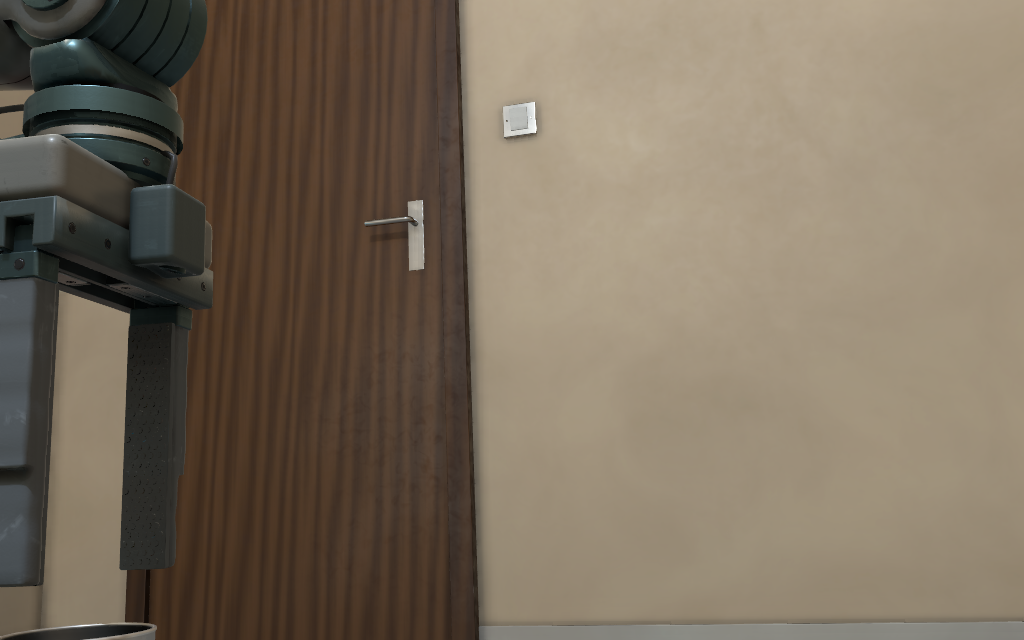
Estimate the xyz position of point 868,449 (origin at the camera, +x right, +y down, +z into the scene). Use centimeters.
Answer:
(76.1, 27.6, 197.9)

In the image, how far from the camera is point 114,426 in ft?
8.121

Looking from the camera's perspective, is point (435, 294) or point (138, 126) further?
point (435, 294)

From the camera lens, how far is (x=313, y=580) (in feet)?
7.311

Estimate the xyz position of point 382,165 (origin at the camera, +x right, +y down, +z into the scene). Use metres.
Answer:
(-0.333, -0.397, 2.381)

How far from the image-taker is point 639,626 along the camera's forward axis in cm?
202.8

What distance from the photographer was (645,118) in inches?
88.30

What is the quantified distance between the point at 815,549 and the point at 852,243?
26.55 inches

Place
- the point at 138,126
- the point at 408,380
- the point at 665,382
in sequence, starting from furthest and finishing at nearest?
the point at 408,380
the point at 665,382
the point at 138,126

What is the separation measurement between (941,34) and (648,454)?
3.798 ft

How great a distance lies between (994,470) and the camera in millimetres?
1910

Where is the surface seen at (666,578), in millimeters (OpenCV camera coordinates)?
(340, 569, 2039)

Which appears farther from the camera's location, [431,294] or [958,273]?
[431,294]

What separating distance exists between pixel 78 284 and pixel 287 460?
76.60 inches

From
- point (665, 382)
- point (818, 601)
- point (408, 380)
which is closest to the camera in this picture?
point (818, 601)

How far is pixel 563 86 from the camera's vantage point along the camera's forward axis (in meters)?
2.314

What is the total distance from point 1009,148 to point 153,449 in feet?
6.726

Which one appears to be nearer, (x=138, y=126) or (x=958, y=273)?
(x=138, y=126)

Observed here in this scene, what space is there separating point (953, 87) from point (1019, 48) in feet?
0.522

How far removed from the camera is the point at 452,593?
2.122m

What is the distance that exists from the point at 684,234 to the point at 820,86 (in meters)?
0.462

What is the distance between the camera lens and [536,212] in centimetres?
227.2

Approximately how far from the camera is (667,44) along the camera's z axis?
2.262 m
